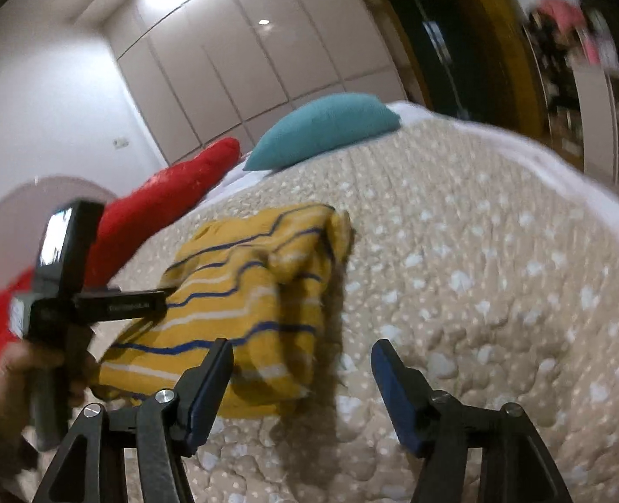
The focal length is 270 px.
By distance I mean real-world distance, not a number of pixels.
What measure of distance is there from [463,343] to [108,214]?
0.868 m

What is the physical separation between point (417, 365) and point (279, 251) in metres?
0.121

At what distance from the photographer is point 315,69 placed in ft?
5.529

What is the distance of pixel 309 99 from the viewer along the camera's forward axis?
5.999 ft

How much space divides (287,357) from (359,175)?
327 mm

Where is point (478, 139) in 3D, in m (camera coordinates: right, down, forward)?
(0.259, -0.177, 0.325)

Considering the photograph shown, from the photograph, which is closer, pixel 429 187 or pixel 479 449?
pixel 479 449

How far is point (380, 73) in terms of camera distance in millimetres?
1653

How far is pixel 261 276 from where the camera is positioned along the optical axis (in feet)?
0.503

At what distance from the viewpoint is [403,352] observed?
13.8 centimetres

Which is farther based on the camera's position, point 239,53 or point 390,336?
point 239,53

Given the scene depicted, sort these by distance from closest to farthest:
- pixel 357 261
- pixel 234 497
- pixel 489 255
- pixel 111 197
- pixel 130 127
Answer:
pixel 234 497 < pixel 489 255 < pixel 357 261 < pixel 111 197 < pixel 130 127

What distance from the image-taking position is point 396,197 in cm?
29.6

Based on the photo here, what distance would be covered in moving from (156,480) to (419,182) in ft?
1.123

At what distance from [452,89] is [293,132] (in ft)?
8.693

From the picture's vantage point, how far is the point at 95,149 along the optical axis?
1414 mm

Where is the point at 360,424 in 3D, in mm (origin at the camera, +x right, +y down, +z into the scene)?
(26, 86, 113)

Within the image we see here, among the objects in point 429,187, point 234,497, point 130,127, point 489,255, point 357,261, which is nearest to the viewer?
point 234,497

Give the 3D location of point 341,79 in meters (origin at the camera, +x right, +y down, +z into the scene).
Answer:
(0.251, -1.308, 1.712)

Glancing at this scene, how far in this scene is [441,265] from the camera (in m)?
0.180

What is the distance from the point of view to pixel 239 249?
0.191 metres

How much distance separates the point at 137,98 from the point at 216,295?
8.845 feet
